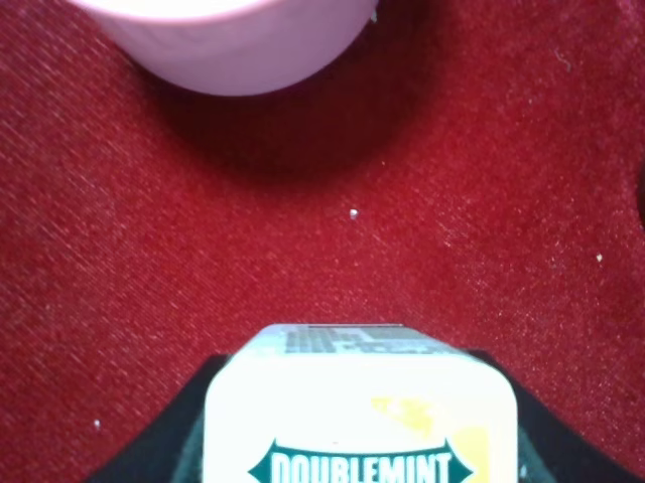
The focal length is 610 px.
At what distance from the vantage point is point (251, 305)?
16.2 centimetres

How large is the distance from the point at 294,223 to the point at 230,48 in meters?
0.052

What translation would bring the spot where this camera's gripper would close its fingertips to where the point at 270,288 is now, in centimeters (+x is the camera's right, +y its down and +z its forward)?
(-1.7, -1.8, 4.2)

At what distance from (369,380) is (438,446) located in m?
0.012

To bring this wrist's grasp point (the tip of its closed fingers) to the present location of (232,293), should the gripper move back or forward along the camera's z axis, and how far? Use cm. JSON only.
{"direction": "forward", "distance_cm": 4.2}

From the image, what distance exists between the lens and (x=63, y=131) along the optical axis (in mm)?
168

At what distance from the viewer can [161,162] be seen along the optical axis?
6.52 inches

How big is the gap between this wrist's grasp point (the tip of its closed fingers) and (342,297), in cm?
4.3

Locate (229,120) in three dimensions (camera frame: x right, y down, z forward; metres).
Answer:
(-0.026, -0.033, 0.165)

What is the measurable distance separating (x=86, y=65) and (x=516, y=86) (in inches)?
4.54

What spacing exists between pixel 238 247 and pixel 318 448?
0.092m

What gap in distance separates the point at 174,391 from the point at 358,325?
51mm

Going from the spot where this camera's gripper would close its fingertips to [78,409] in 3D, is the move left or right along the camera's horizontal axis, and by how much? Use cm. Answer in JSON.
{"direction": "left", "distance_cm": 4.0}

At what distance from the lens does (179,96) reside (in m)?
0.166

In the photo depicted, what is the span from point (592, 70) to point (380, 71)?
5.4 cm

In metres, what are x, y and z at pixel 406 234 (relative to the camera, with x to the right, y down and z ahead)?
(0.022, -0.002, 0.160)

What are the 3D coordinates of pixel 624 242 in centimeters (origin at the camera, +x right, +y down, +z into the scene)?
(7.6, 0.0, 15.7)

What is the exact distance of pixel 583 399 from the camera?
0.326 feet

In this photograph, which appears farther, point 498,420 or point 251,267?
point 251,267

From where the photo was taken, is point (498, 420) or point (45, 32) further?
point (45, 32)

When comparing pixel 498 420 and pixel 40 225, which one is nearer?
pixel 498 420

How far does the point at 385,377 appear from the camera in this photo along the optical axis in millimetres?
79

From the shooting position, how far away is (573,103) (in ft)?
0.525

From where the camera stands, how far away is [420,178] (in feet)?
0.529

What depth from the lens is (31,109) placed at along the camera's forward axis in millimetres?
169
